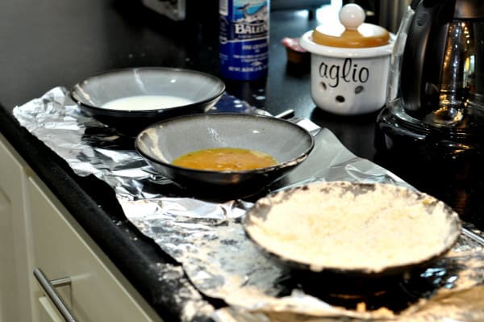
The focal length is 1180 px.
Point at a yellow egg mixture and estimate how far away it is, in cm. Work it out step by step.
Location: (225, 159)
Edges: (173, 160), (275, 159)
Span in the image = sqrt((275 - 173)^2 + (160 - 159)^2) = 102 px
Real span ≈ 11.1 cm
Distance = focal length * real span / span in the image = 1180 * 11.1 / 102 = 128.4 cm
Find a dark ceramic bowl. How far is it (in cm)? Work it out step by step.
Location: (365, 227)
Edges: (244, 224), (460, 231)
Span in the image = sqrt((460 - 244)^2 + (231 - 224)^2) = 216 px
Real span ≈ 20.0 cm
Distance = focal length * real span / span in the image = 1180 * 20.0 / 216 = 109.3 cm
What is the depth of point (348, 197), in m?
1.14
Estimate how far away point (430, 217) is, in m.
1.10
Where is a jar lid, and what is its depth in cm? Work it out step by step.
Location: (351, 31)
Edges: (313, 31), (387, 31)
Span in the image = 387 - 313 = 74 px
Real span ≈ 9.2 cm
Distance = focal length * real span / span in the image = 1180 * 9.2 / 74 = 146.7 cm
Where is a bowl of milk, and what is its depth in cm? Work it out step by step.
Location: (145, 96)
Edges: (74, 101), (224, 89)
Span in the image = sqrt((224 - 74)^2 + (101 - 89)^2) = 150 px
Real span ≈ 18.8 cm
Distance = focal length * real span / span in the image = 1180 * 18.8 / 150 = 147.9 cm
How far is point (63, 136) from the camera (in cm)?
139.9
